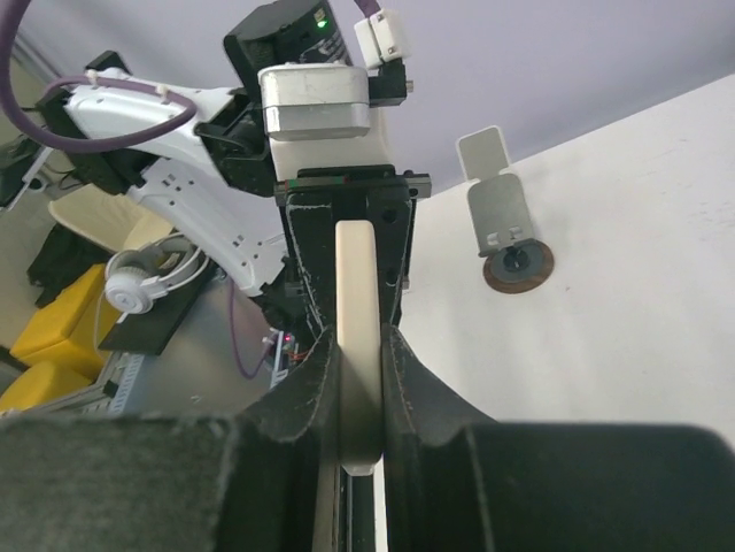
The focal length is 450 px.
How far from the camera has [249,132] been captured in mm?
312

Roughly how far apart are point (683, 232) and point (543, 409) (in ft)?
0.907

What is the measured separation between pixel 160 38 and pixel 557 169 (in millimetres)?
652

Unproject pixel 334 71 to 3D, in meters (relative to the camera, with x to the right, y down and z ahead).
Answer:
(-0.013, -0.080, 0.170)

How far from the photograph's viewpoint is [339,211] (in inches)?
8.91

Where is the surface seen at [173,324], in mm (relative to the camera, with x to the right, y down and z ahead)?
(-388, 85, 889)

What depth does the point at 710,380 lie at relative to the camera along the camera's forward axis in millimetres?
416

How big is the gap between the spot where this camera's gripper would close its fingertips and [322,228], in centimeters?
8.4

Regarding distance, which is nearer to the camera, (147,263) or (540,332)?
(540,332)

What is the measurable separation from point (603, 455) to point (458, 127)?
825mm

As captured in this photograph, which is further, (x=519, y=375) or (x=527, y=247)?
(x=527, y=247)

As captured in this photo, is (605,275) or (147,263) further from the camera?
(147,263)

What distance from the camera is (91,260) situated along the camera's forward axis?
2.695 meters

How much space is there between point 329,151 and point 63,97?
33.7cm

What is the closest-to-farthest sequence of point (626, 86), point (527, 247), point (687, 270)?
point (687, 270) → point (527, 247) → point (626, 86)

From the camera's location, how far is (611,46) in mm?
700

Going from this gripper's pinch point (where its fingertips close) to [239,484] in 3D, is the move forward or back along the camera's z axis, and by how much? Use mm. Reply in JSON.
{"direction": "back", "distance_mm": 111}

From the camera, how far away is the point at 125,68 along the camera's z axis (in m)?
0.447

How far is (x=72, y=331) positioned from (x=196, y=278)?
174.3cm

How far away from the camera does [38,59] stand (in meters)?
0.708

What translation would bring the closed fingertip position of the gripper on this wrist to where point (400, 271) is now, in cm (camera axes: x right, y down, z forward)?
(1.8, -2.3, 8.3)

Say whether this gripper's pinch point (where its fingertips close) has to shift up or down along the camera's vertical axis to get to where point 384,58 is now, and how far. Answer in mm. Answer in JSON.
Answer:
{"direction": "up", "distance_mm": 106}

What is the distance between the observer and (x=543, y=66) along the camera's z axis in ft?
2.361

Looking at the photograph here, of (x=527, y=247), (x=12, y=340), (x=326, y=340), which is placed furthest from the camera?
(x=12, y=340)

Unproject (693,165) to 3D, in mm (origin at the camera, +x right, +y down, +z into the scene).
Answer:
(426, -154, 583)

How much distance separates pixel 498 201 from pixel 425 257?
172mm

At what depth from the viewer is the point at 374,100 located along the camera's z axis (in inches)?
7.08
